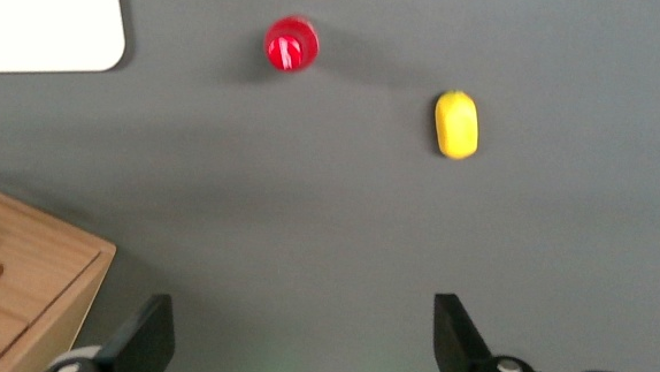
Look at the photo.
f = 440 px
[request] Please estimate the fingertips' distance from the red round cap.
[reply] roughly 24 cm
